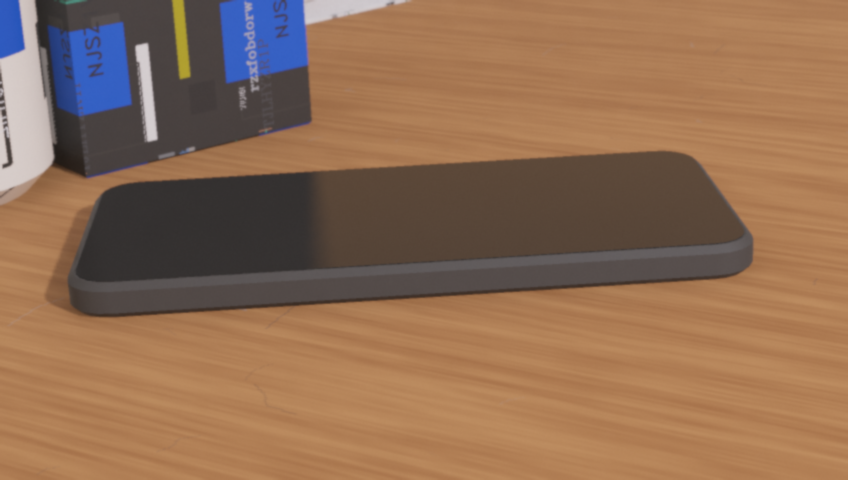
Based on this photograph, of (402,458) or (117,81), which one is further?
(117,81)

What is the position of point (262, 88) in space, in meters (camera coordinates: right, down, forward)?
(-0.046, -0.043, 0.488)

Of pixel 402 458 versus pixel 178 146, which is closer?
pixel 402 458

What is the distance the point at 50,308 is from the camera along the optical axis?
374 mm

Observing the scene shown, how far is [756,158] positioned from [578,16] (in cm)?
18.0

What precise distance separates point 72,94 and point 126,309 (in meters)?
0.108

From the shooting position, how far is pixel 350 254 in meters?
0.374

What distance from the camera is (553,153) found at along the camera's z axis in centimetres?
46.5

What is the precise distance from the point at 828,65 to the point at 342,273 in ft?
0.770

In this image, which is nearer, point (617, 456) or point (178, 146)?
point (617, 456)

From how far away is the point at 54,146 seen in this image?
1.546ft

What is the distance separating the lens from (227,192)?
0.418 meters

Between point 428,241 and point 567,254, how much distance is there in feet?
0.105

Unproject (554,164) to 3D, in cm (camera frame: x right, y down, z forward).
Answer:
(3.3, -1.9, 42.8)

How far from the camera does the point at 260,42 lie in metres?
0.483

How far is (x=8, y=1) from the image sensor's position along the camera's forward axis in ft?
1.400

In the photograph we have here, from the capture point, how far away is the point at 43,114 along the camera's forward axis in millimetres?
448
